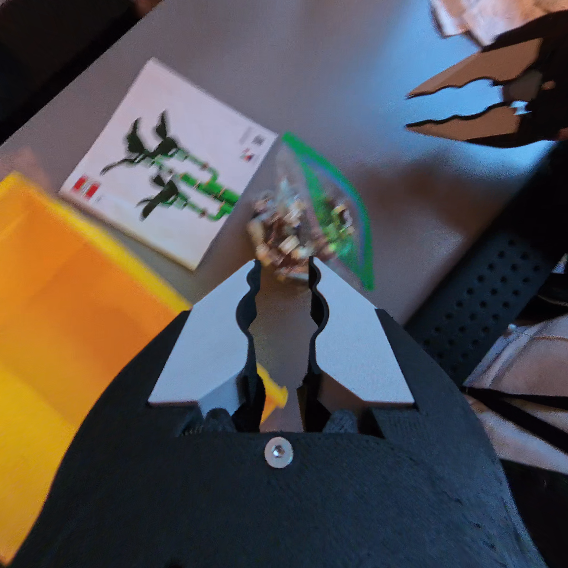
[request] Which would the camera see as farther away: pixel [352, 567] or pixel [274, 71]?
A: pixel [352, 567]
B: pixel [274, 71]
[reply] B
[request] the camera and the yellow bin seen at [58, 291] less than 490 millimetres apart?
A: Yes
B: No
[reply] A
[request] Guess how far the desk seen at [326, 71] is from the lens.
A: 219 millimetres
B: 316 millimetres
[reply] B
